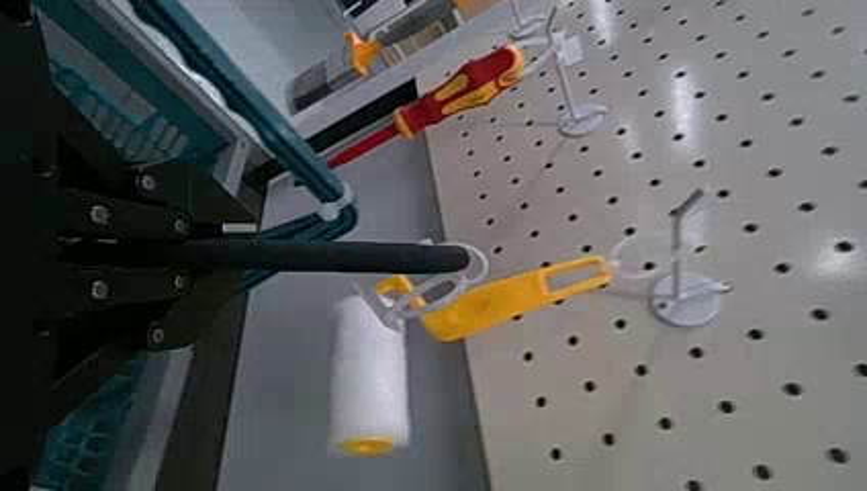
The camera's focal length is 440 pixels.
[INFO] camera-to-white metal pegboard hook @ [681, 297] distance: 24.4 centimetres
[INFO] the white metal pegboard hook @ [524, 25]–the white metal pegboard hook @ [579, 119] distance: 17.3 centimetres
